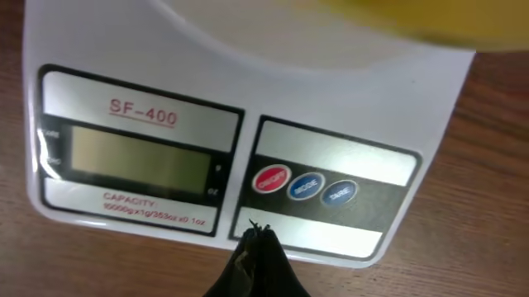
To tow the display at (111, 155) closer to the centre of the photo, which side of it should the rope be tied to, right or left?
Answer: Right.
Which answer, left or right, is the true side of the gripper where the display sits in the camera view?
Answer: Left.
